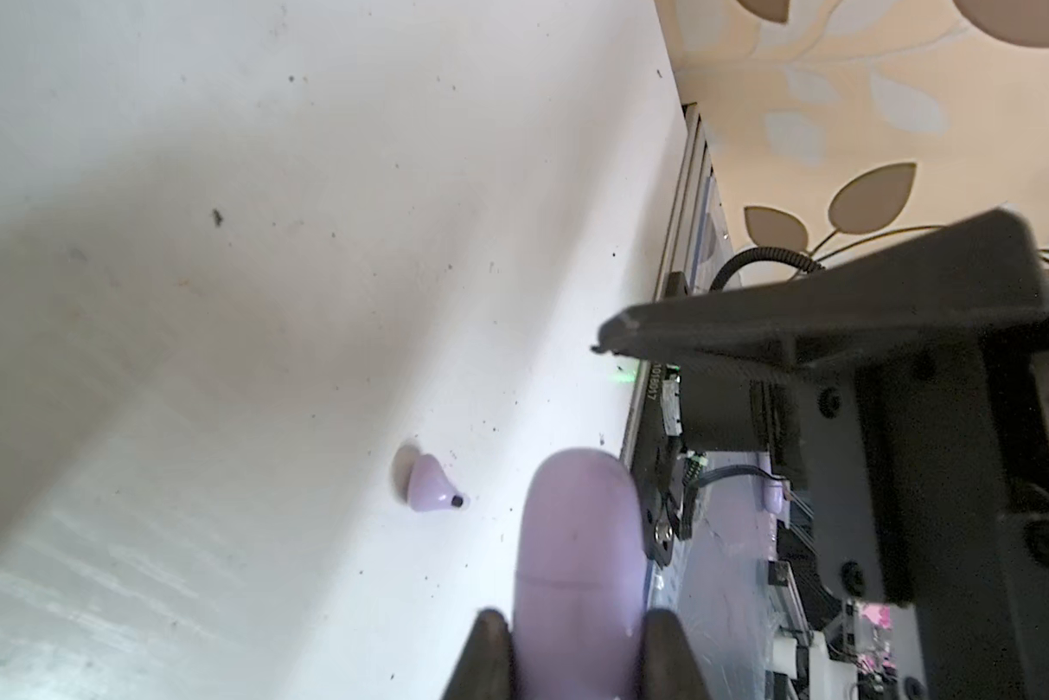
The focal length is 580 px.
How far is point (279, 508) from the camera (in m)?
0.144
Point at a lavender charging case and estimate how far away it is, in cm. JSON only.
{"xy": [579, 559], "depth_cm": 8.4}
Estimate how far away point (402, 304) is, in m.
0.187
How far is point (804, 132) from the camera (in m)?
0.588
